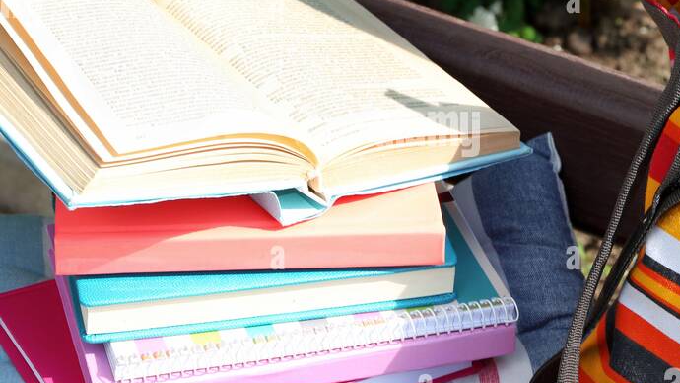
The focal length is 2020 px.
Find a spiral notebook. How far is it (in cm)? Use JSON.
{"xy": [330, 332], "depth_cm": 105.5}
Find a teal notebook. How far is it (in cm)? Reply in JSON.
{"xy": [249, 292], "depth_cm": 105.0}
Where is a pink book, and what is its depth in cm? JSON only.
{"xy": [251, 235], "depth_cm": 103.0}
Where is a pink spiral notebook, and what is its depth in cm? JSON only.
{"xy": [271, 372], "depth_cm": 104.4}
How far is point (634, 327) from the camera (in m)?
1.009
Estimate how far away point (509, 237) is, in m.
1.209
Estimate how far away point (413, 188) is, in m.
1.094
